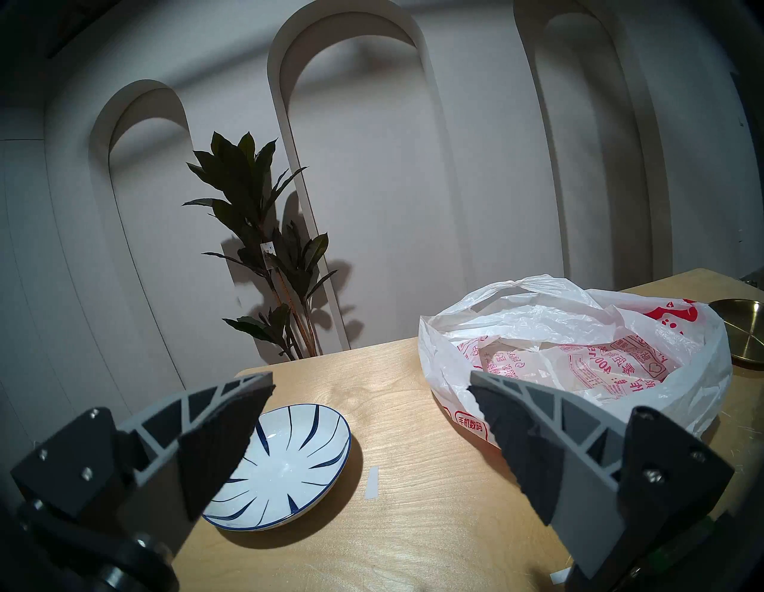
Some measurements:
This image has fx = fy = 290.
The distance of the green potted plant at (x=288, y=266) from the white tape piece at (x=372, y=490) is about 1274 millimeters.
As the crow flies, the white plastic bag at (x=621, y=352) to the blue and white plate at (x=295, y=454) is 467 millimeters.
